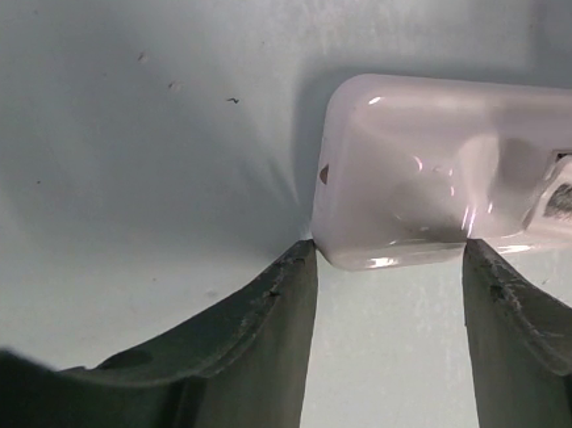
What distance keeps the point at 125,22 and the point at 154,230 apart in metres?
0.048

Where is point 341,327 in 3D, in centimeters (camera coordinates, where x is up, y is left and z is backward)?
(-3.4, -1.7, -17.3)

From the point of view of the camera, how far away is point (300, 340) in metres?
0.129

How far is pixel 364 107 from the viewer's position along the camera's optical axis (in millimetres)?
126

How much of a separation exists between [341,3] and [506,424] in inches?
3.72

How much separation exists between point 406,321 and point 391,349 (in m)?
0.011

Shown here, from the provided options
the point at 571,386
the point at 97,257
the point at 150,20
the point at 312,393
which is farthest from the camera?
the point at 312,393

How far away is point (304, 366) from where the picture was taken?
136mm

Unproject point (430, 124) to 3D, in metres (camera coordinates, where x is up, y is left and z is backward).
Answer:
(0.021, -0.034, -0.127)

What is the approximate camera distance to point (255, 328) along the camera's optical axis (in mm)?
92

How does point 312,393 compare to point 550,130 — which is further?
point 312,393

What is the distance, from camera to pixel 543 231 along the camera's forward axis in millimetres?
148

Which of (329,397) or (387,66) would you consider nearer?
(387,66)

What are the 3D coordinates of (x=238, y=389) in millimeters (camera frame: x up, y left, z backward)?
(-24, 6, -81)

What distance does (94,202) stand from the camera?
0.440 feet

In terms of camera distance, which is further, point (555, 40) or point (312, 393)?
point (312, 393)

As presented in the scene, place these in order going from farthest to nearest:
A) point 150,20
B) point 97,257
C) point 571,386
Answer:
1. point 97,257
2. point 150,20
3. point 571,386

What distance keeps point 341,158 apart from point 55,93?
59mm

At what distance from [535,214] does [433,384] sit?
0.272 ft

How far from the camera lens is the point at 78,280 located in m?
0.142

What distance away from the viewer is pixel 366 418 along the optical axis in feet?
0.640

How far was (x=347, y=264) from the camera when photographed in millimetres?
144
